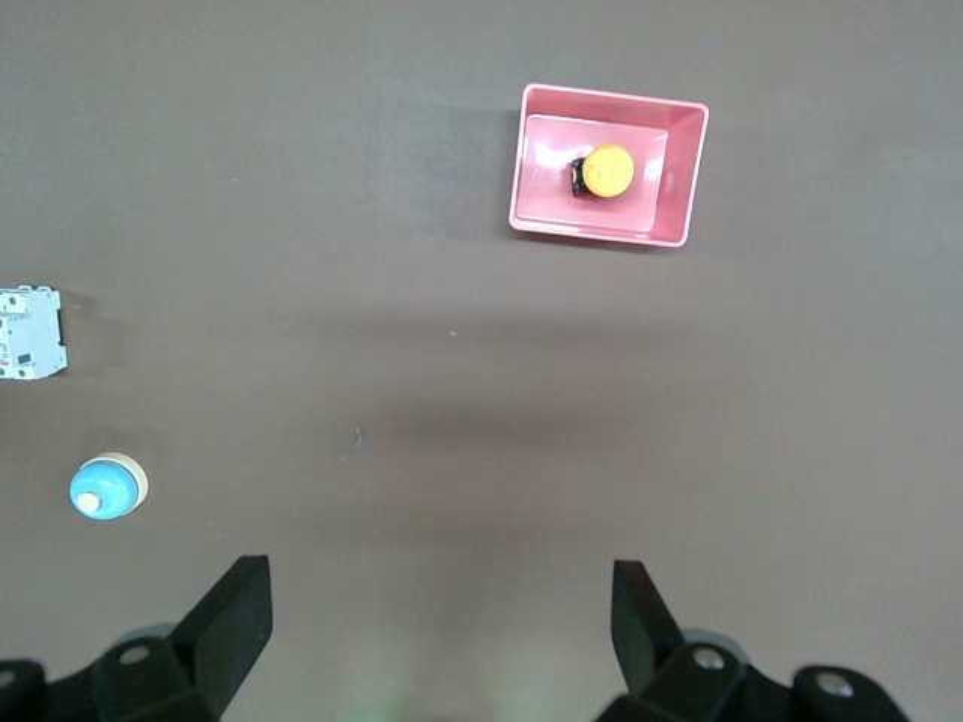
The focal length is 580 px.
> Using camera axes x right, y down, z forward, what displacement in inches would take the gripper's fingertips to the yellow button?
(4.1, -8.1, 11.0)
